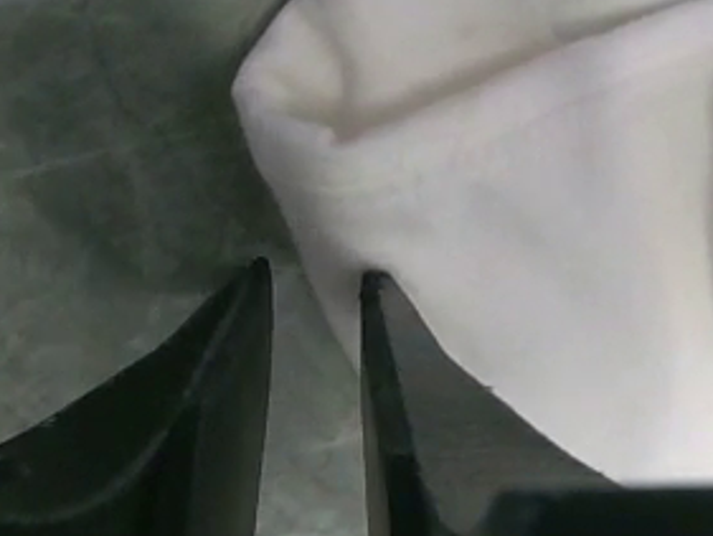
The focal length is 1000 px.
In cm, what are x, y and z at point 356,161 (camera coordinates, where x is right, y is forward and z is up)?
(0.0, 13.8, 1.5)

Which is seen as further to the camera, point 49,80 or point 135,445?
point 49,80

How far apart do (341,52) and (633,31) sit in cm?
4.9

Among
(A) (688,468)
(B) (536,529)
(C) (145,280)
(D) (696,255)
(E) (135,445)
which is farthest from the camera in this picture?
(A) (688,468)

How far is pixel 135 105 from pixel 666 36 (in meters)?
0.084

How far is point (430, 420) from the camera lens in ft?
0.297

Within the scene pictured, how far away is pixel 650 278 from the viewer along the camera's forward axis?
18.4 cm

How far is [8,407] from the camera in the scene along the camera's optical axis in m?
0.151

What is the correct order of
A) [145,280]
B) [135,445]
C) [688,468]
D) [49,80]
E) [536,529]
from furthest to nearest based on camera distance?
[688,468] > [145,280] > [49,80] > [135,445] > [536,529]

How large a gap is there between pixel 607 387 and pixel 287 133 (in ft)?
0.311

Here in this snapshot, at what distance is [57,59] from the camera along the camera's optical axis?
12.6 cm

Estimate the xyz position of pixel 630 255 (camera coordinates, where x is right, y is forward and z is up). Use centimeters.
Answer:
(4.9, 17.9, 0.3)

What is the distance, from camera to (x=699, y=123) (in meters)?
0.169

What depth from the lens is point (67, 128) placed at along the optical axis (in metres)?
0.131

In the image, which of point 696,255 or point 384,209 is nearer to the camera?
point 384,209

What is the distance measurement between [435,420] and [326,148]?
5.4 cm

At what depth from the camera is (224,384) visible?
10.0cm

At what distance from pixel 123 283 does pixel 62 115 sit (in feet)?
0.092

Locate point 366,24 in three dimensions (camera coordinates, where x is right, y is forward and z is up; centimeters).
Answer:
(0.1, 13.4, 3.4)

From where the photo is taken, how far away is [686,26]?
156 mm

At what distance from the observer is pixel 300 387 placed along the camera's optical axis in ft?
0.559

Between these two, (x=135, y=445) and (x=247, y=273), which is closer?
(x=135, y=445)

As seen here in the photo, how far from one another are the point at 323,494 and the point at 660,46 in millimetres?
98
